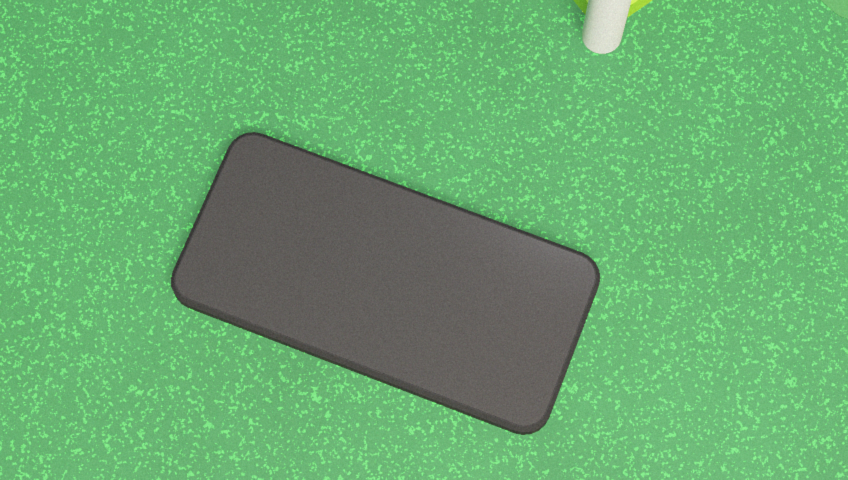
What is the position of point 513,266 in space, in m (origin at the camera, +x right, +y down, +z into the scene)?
(0.032, 0.009, 0.661)

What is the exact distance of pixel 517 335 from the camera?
0.654m

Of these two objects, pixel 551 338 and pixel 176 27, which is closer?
pixel 551 338

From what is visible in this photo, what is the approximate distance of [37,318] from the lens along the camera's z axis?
664 mm

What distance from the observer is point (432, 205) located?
668 mm

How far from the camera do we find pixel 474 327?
2.147 feet

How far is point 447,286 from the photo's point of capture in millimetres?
659

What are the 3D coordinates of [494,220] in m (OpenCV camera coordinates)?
(0.025, -0.007, 0.668)

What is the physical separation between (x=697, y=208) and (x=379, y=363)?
130 millimetres

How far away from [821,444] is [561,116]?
0.152 m

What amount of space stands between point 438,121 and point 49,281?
153 millimetres

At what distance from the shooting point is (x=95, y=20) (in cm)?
69.8

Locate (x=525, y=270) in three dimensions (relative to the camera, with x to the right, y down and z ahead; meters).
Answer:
(0.036, 0.011, 0.661)

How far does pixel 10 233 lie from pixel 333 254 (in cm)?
11.9

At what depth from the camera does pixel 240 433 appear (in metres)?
0.652

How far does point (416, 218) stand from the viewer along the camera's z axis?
0.666 metres

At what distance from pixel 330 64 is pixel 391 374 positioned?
0.123 meters

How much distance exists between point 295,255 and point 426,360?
0.061 metres

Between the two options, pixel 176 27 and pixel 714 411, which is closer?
pixel 714 411

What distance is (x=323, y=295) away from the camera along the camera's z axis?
658 mm
